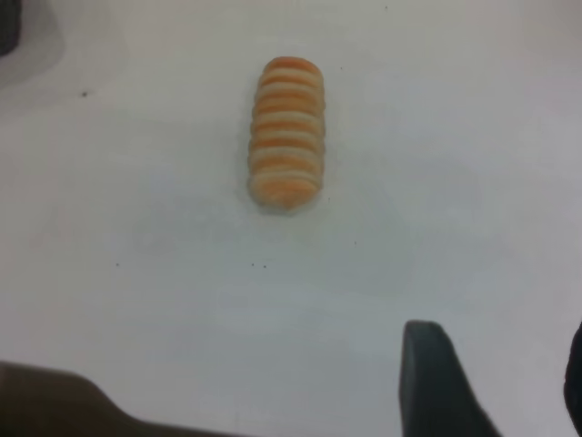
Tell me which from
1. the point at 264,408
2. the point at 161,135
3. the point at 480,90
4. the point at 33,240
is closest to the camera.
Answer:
the point at 264,408

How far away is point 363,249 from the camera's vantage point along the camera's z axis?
1.491 ft

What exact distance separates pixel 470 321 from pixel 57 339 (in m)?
0.312

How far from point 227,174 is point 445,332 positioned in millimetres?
220

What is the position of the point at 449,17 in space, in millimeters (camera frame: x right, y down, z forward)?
(169, -213, 578)

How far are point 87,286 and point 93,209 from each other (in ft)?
0.217

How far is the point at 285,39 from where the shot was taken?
551 millimetres

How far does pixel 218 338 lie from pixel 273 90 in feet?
0.691

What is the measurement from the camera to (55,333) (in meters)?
0.409

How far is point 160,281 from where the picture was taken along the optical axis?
16.98 inches

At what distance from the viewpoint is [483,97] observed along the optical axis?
534 mm

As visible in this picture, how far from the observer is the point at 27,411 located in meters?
0.385

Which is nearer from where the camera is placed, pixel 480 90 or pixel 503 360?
pixel 503 360

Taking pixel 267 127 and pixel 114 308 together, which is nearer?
pixel 114 308

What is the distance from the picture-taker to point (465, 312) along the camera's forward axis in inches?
17.20

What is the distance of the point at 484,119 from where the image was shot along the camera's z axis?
522 millimetres

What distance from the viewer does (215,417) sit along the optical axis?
1.283ft

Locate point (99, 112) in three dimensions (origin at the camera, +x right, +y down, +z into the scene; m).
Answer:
(-0.167, -0.099, 0.498)

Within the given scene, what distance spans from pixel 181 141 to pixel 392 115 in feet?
0.643

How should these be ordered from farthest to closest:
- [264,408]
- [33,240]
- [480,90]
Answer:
[480,90], [33,240], [264,408]

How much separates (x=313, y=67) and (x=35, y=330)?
30.9 cm

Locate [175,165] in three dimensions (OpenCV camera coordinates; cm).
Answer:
(-9.6, -5.0, 47.8)

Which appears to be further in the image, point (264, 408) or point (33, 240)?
point (33, 240)
